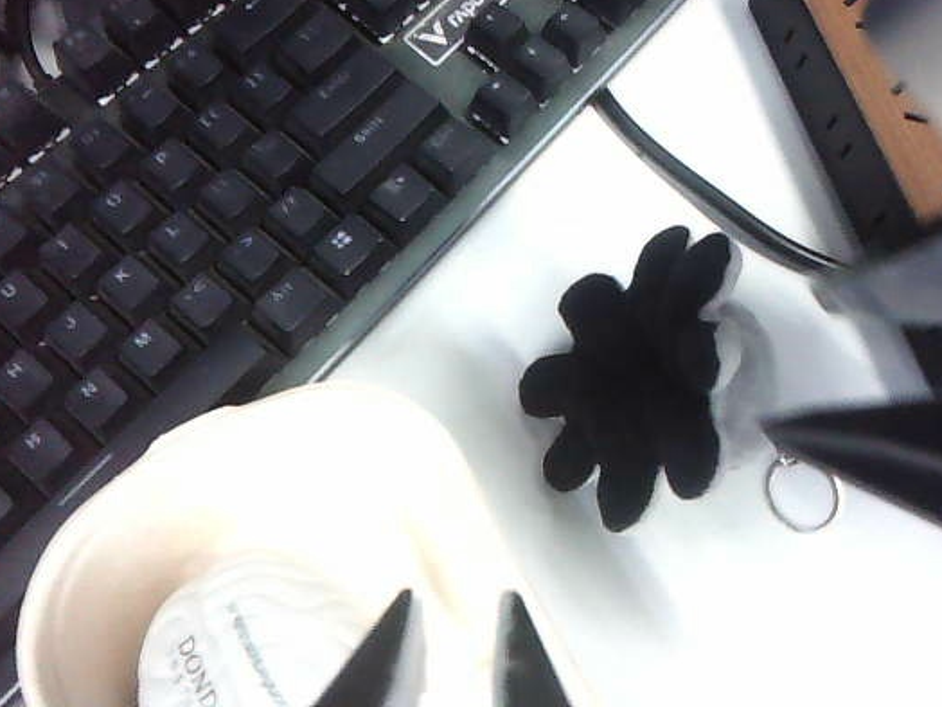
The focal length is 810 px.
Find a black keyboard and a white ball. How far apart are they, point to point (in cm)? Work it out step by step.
Black keyboard: at (263, 139), depth ≈ 25.9 cm
White ball: at (256, 634), depth ≈ 19.9 cm
Offset across the image ≈ 13.1 cm
Depth offset = 25.9 - 19.9 = 6.0 cm
Straight-line distance = √(offset across the image² + depth offset²) = √(13.1² + 6.0²) = 14.4 cm
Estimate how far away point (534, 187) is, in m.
0.307
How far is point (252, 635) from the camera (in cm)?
19.9
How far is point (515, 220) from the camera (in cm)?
30.2
